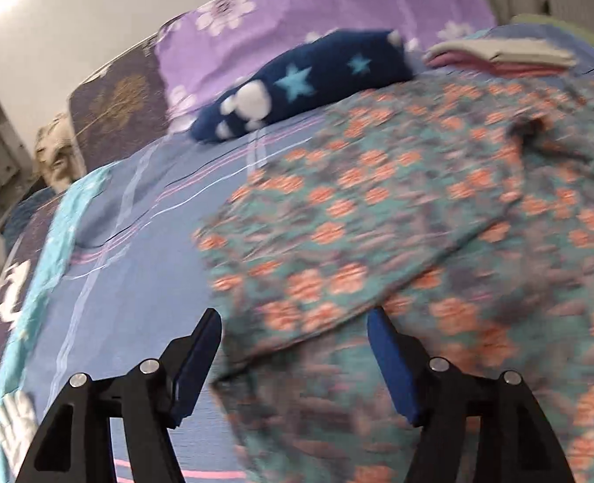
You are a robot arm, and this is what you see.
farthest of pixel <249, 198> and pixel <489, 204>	pixel <249, 198>
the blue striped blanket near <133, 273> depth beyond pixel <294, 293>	11.0 cm
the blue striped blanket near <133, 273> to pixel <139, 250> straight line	4.0 cm
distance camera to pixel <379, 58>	27.2 cm
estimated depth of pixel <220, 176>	30.9 cm
